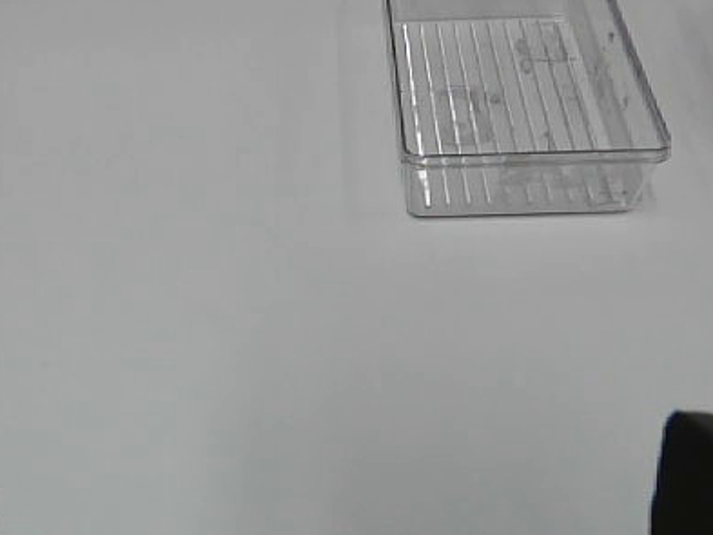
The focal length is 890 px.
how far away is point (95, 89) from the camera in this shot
21.2 inches
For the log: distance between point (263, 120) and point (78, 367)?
7.4 inches
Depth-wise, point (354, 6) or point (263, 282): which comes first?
Point (263, 282)
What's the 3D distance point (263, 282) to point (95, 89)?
7.3 inches
